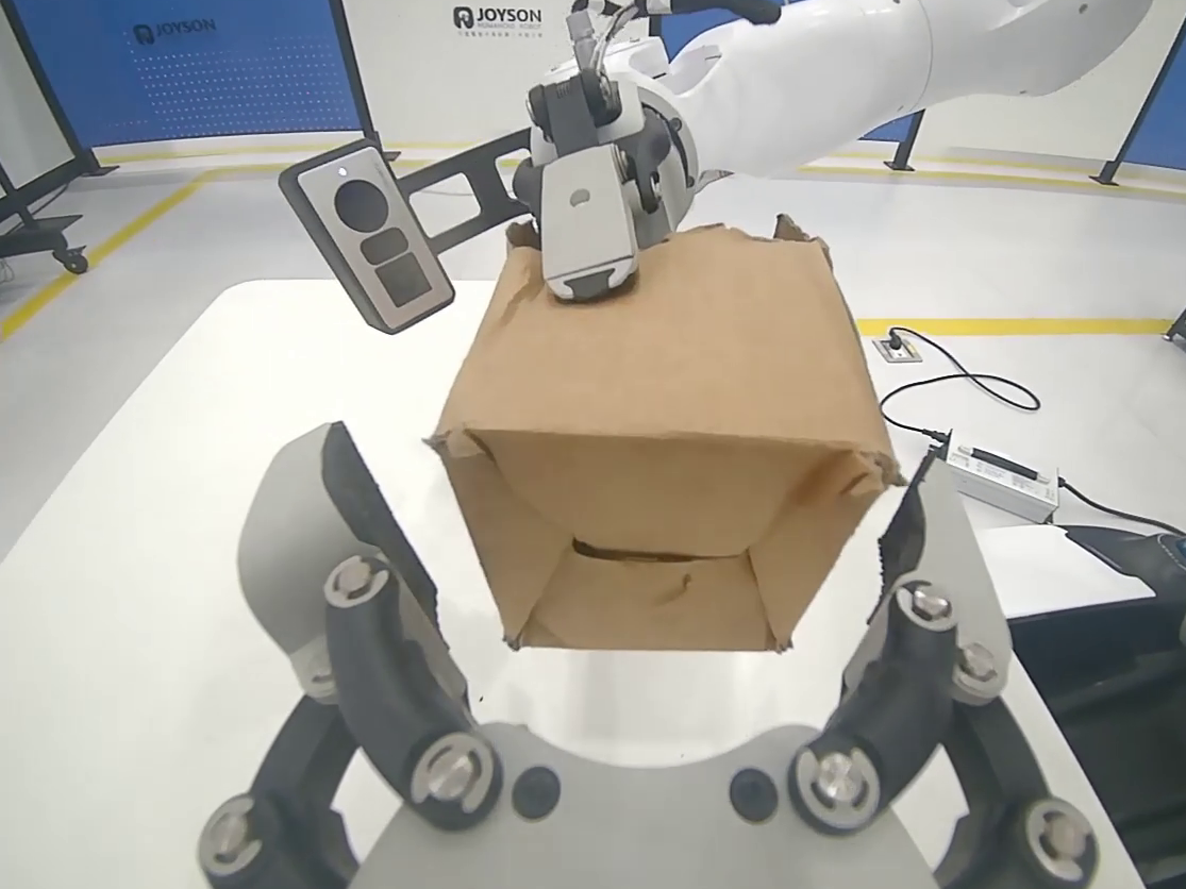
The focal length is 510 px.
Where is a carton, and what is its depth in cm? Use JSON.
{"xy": [649, 396], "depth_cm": 9.3}
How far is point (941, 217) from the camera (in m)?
2.404
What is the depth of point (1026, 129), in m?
2.856
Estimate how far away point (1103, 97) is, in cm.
270.0
